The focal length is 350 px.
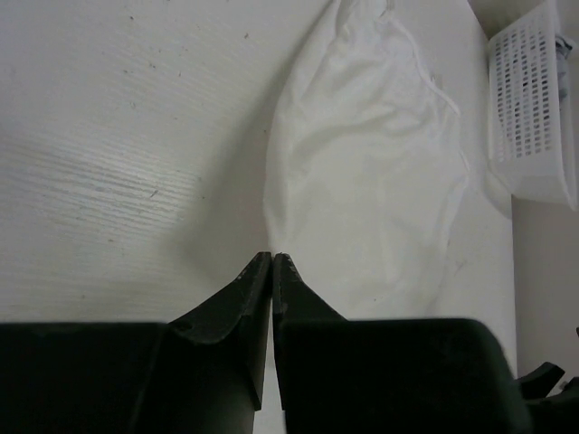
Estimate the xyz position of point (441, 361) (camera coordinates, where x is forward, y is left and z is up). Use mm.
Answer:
(32, -14, -13)

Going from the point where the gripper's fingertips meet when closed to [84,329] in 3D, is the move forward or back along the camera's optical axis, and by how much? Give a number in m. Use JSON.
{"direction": "back", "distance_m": 0.116}

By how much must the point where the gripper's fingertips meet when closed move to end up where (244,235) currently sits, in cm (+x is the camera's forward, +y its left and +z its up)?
(7.2, 1.9, 0.8)

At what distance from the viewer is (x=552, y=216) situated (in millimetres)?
721

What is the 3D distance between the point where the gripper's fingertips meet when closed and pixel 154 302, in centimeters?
7.1

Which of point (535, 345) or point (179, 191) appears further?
point (535, 345)

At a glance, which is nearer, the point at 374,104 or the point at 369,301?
the point at 369,301

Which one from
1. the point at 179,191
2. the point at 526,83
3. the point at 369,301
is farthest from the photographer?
the point at 526,83

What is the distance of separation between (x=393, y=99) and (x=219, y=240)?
0.269 metres

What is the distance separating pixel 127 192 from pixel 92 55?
66 millimetres

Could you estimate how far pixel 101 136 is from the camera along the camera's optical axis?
16.5 cm

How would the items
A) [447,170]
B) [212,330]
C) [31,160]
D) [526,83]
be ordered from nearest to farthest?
1. [212,330]
2. [31,160]
3. [447,170]
4. [526,83]

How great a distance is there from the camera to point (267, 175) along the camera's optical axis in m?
0.237

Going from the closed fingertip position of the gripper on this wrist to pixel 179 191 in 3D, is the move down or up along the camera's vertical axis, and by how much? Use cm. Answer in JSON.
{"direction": "up", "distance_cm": 3.3}

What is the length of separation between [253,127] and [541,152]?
0.536 m

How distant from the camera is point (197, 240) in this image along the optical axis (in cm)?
19.8

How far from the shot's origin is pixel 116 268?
166 mm

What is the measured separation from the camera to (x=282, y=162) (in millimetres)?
241

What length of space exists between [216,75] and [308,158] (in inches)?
3.54

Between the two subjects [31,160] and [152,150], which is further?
[152,150]

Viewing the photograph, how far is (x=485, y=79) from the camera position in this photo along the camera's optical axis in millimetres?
647

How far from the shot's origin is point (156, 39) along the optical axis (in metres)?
0.188

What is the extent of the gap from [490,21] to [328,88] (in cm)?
57.8

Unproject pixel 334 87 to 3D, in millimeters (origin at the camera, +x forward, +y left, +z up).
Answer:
(300, -44, 115)

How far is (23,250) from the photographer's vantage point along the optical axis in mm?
141

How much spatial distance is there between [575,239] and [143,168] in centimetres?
82.7

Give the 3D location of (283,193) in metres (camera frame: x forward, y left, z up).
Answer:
(0.236, -0.001, 0.019)
